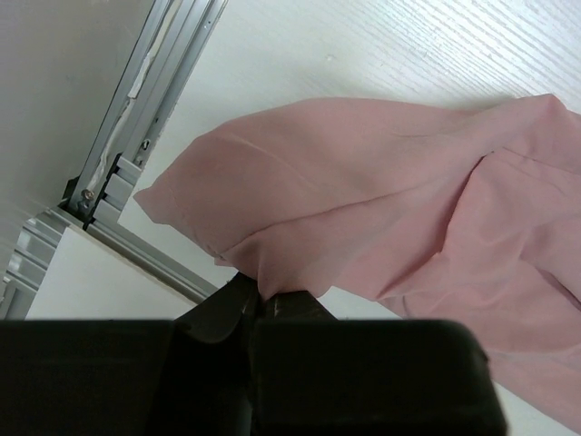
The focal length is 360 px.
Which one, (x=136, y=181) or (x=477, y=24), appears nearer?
(x=477, y=24)

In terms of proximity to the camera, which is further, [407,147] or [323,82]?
[323,82]

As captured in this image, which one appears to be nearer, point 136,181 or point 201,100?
point 201,100

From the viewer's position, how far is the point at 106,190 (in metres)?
0.318

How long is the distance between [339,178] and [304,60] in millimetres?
98

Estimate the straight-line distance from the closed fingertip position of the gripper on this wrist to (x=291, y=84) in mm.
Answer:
148

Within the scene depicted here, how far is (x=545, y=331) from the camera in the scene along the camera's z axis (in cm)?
27.2

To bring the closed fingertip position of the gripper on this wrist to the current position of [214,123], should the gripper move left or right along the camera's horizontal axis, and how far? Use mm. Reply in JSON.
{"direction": "left", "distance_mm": 46}

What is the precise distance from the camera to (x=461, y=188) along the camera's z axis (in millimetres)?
239

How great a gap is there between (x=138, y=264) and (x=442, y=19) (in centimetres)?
30.3

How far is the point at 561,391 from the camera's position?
298mm

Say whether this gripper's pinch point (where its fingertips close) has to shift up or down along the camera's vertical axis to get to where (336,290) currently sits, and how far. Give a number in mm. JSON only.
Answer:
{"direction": "down", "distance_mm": 41}

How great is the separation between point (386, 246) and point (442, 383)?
23.3 centimetres

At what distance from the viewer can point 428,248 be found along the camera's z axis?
0.254 m

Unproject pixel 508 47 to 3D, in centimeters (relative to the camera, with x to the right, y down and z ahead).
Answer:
(14.1, -10.9, 22.1)

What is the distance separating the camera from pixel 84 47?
9.61 inches

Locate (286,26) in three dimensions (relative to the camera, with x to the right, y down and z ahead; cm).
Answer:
(0.2, -12.9, 23.4)

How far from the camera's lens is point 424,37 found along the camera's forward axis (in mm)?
225

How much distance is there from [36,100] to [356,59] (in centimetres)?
21.4

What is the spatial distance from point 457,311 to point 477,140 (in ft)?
0.438

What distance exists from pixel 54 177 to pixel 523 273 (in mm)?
390

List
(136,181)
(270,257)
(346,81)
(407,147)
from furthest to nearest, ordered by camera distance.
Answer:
(136,181), (346,81), (407,147), (270,257)

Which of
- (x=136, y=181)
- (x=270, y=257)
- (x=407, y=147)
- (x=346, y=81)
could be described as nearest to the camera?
(x=270, y=257)

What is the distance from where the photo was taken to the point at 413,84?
9.28 inches

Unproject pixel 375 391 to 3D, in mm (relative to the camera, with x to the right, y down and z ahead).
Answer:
(8, 14, 30)

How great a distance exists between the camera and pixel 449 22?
22.0cm

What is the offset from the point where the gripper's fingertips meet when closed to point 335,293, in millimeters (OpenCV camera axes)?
(49, 44, 152)
